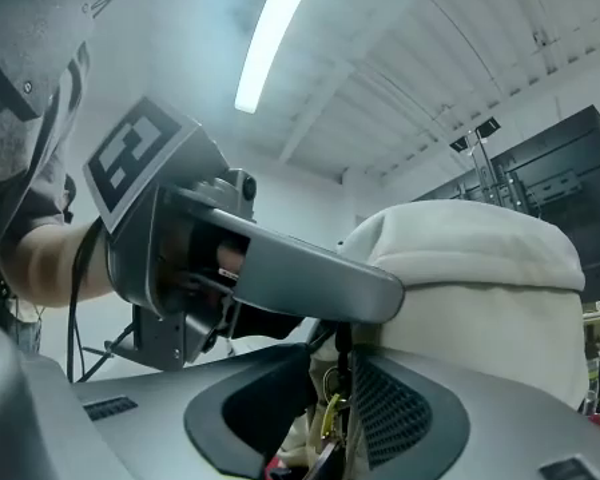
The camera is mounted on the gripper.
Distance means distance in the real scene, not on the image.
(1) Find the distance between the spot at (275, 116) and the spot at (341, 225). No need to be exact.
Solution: around 5ft
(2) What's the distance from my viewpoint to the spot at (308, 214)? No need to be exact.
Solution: around 8ft
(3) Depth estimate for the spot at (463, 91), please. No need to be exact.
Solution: around 4ft
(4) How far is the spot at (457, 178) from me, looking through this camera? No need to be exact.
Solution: around 3ft
